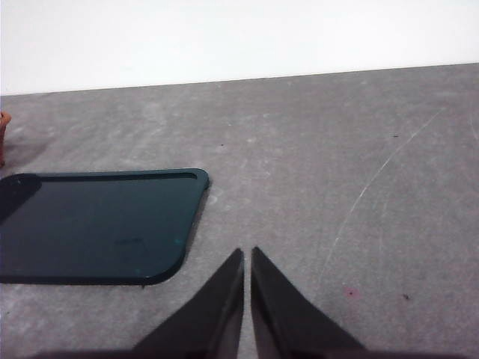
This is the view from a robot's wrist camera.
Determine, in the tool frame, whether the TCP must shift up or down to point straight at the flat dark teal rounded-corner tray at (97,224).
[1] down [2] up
1
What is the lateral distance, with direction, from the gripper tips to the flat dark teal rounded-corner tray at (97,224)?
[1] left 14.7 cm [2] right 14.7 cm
1
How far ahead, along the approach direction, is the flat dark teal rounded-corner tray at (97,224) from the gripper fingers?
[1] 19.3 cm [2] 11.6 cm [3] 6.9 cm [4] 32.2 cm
1
